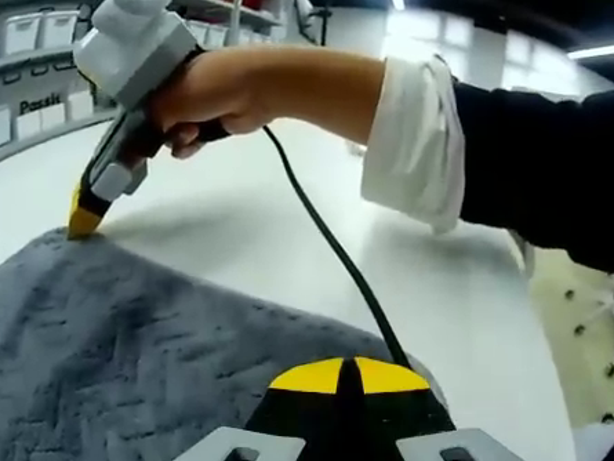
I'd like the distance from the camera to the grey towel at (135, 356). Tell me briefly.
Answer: The camera is 12.0 centimeters from the grey towel at (135, 356).
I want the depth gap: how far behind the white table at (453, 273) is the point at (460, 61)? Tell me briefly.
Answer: By about 408.8 centimeters.
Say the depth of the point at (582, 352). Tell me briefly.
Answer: Maybe 100.8 centimeters.
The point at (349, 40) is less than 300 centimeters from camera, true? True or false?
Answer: False.
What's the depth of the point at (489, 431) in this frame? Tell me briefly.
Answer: 9.0 centimeters or so.
